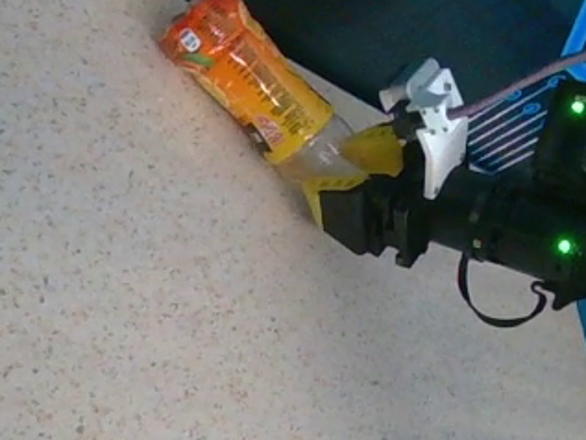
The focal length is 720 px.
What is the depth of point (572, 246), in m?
0.427
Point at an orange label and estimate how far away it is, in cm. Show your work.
Location: (215, 41)
Endpoints: (187, 10), (311, 137)
Size in the image = √((311 - 187)² + (137 - 10)²) = 177 px
Physical size ≈ 12.3 cm
Distance = focal length · physical size / size in the image = 720 · 12.3 / 177 = 50.0 cm
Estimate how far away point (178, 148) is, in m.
0.503
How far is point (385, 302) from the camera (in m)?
0.603
